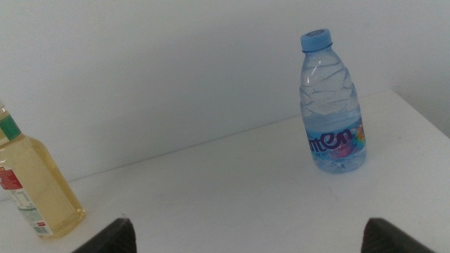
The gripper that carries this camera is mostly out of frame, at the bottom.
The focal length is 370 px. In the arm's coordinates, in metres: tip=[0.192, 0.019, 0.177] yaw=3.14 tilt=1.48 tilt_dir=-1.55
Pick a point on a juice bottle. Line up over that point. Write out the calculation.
Juice bottle: at (29, 176)
Spot straight below the gripper: below the image
Error right in the image ≈ -0.297 m
Error up in the image ≈ 0.322 m
Image right, in the arm's axes = (cos(yaw), sin(yaw)) = (cos(3.14), sin(3.14)) = (-1.000, 0.002)
Image up, in the arm's axes = (-sin(yaw), cos(yaw)) = (-0.002, -1.000)
Move = error right × image right + error up × image up = -0.297 × (-1.000, 0.002) + 0.322 × (-0.002, -1.000) = (0.296, -0.323) m
Goal = tip + move = (0.192, 0.019) + (0.296, -0.323) = (0.488, -0.304) m
Distance to move = √(0.296² + (-0.323)²) = 0.438 m
Lined up to begin with (within 0.02 m)? 0.438 ≥ 0.02, so no
